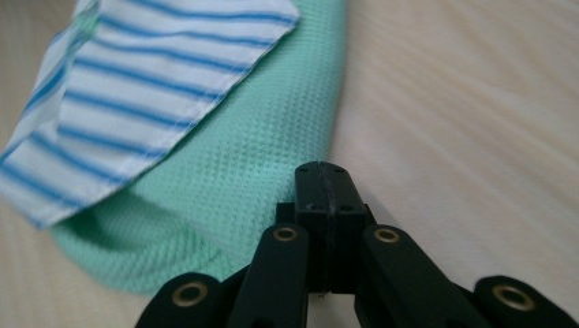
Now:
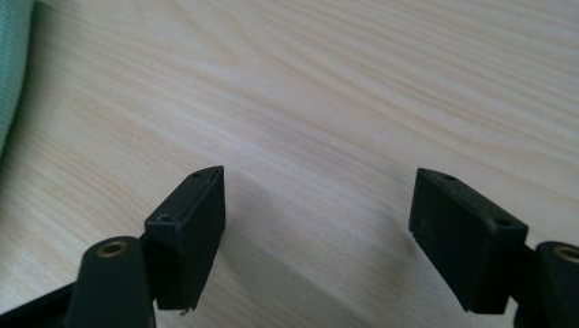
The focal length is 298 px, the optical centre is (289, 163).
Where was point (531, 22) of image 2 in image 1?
out of view
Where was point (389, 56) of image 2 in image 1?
out of view
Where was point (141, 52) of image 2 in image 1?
[420, 61]
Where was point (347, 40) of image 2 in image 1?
out of view
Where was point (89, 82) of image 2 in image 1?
[372, 82]
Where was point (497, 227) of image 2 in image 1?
on the gripper
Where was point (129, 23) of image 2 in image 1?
[408, 28]
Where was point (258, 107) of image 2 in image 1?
[548, 147]
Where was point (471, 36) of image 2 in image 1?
out of view
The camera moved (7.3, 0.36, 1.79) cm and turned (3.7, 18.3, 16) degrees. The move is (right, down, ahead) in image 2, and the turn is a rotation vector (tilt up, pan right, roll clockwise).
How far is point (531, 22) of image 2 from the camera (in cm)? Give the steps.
In image 1: out of view, so can't triangulate
Estimated depth ≈ 16.6 cm
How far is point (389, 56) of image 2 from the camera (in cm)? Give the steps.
In image 1: out of view, so can't triangulate
Estimated depth ≈ 15.0 cm
